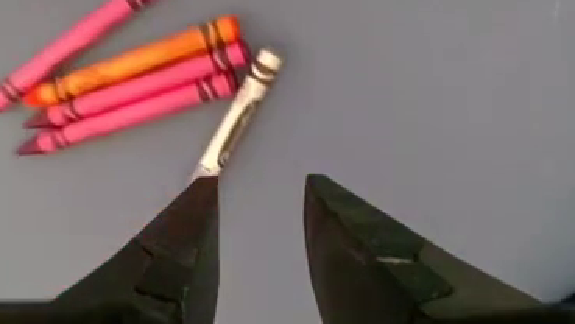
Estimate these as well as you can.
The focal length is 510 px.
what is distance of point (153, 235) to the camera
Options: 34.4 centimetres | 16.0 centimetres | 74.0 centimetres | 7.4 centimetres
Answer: 7.4 centimetres
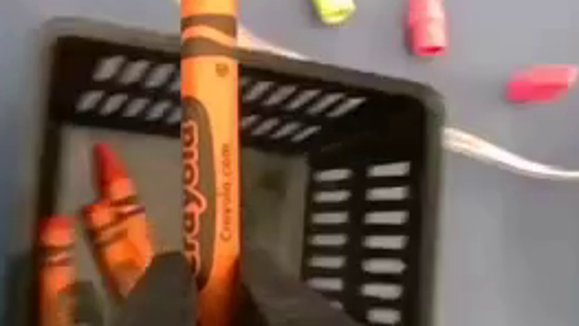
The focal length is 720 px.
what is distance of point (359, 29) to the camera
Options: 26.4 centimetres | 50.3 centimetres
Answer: 26.4 centimetres
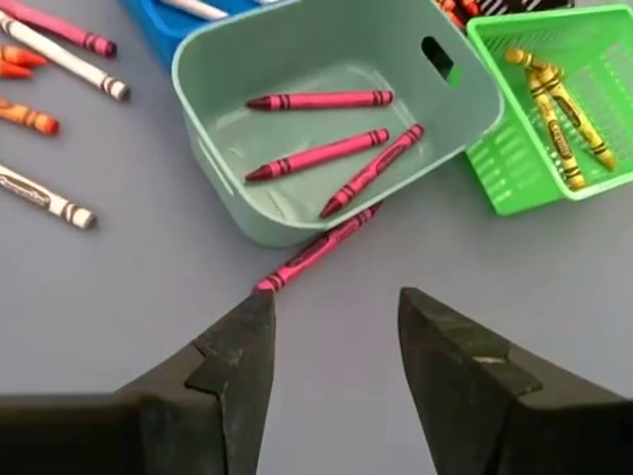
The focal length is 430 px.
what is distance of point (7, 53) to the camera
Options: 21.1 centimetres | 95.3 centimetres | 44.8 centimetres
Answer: 21.1 centimetres
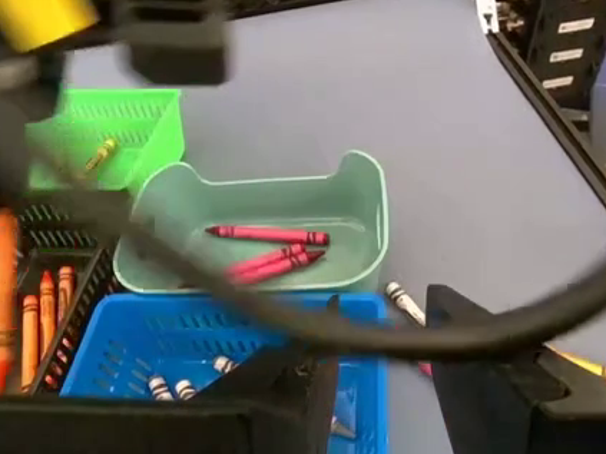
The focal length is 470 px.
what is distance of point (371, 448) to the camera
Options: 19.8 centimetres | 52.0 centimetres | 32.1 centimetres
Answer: 19.8 centimetres
